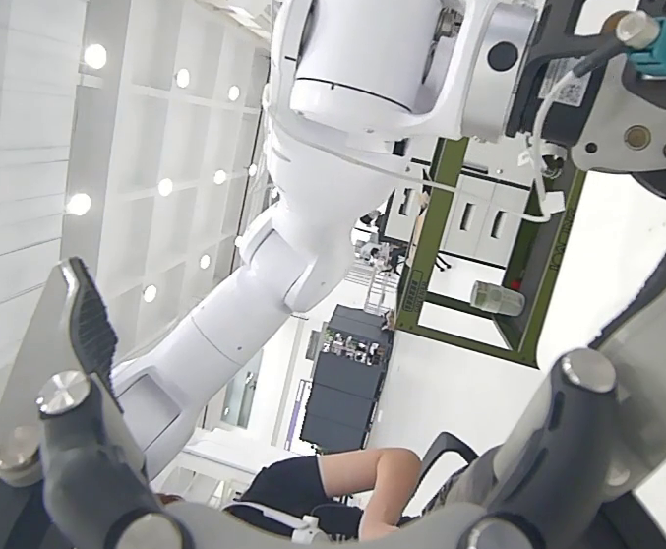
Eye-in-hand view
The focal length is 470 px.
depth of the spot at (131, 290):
562.8 cm
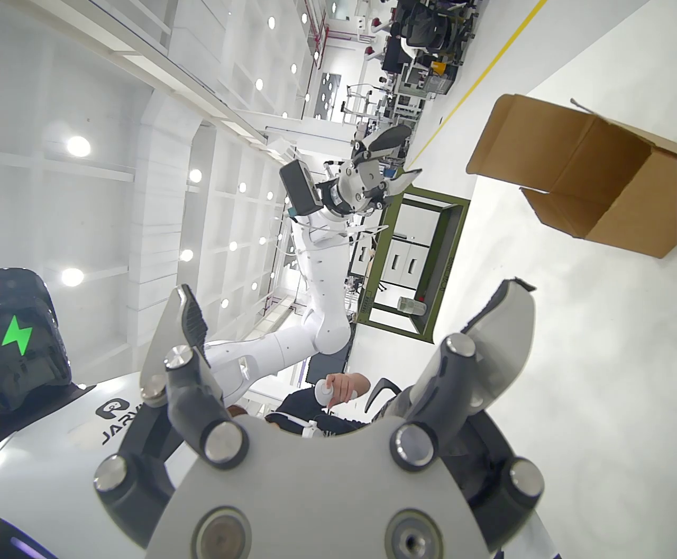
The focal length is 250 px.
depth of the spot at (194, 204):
445.2 cm
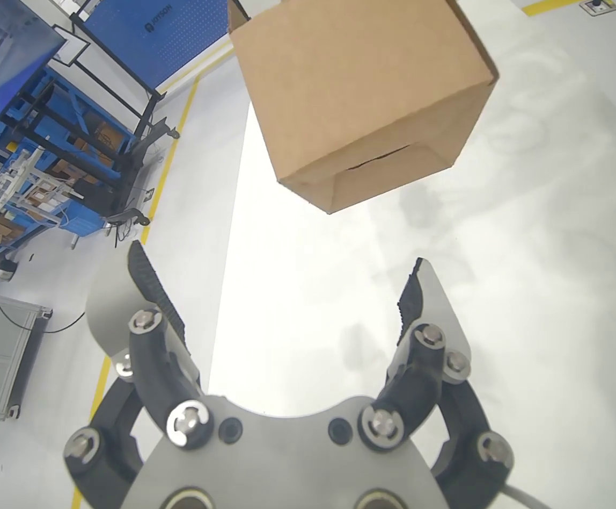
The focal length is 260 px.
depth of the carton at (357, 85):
9.2 cm
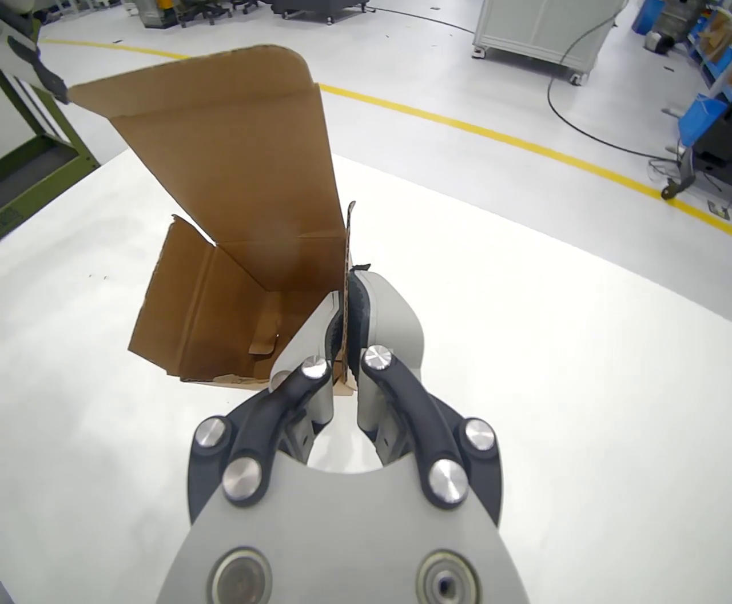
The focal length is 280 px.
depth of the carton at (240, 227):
14.2 cm
